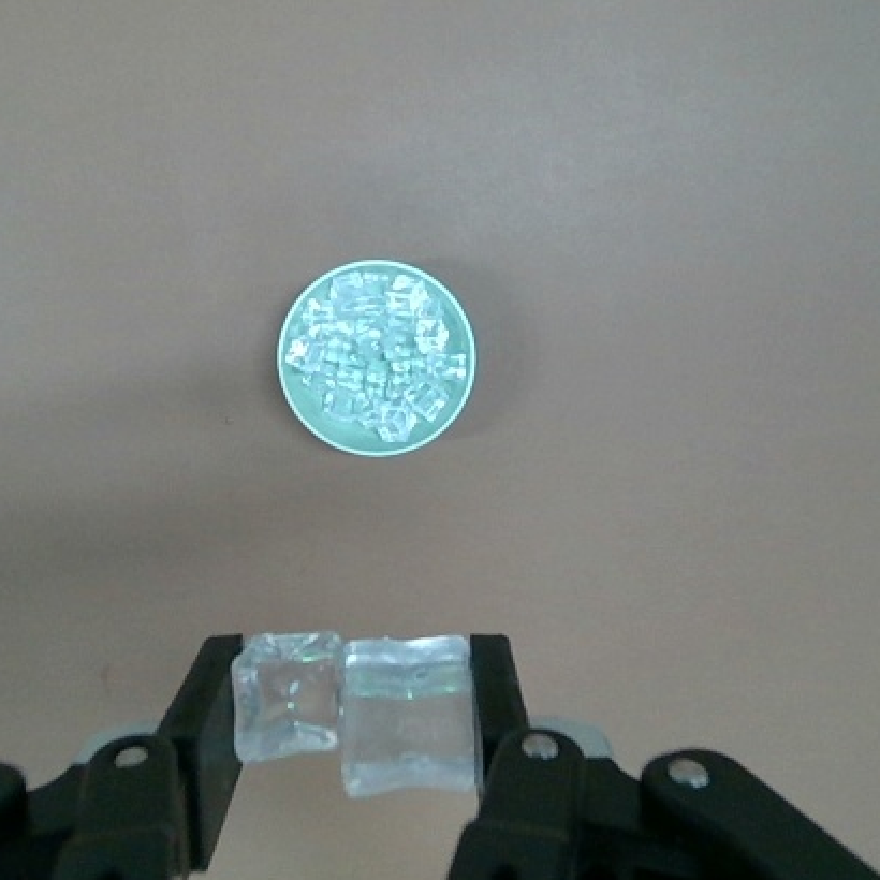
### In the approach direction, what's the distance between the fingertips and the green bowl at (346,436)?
about 414mm

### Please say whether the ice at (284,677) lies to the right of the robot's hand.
no

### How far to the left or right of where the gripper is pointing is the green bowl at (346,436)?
left: 30mm

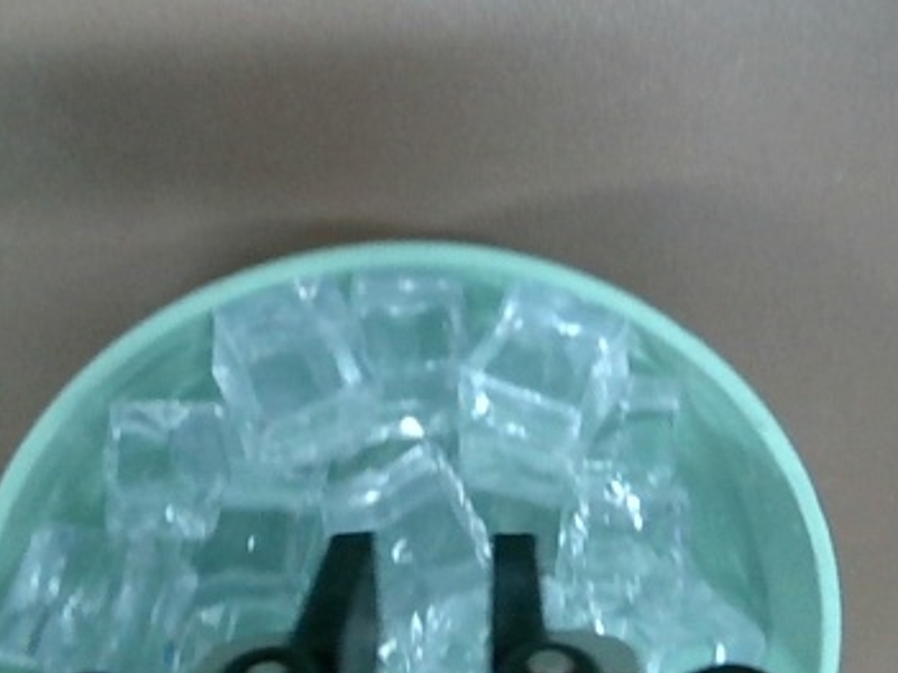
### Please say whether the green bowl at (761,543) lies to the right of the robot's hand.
yes

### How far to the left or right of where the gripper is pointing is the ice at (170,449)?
left: 41mm

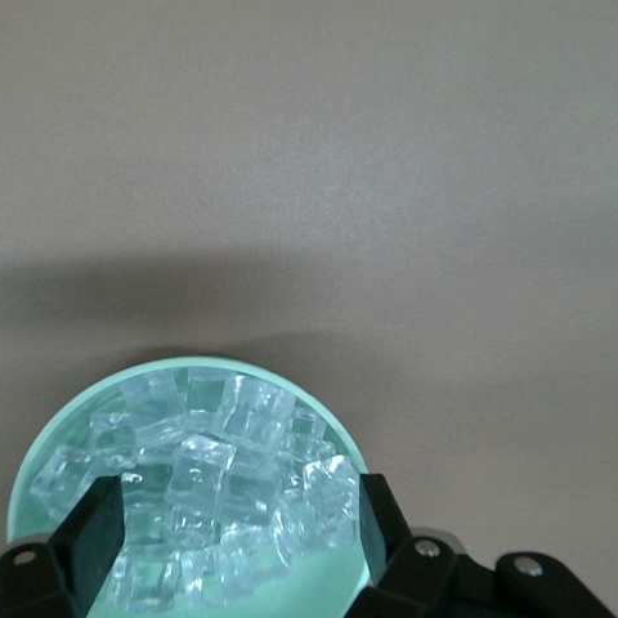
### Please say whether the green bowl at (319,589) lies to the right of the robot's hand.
yes

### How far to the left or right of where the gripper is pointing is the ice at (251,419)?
right: 3mm

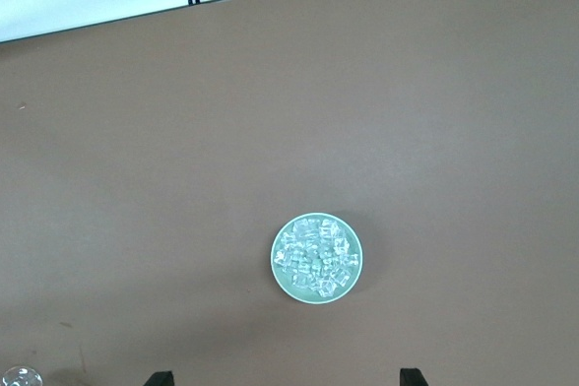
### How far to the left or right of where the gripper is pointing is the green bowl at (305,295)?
right: 3mm

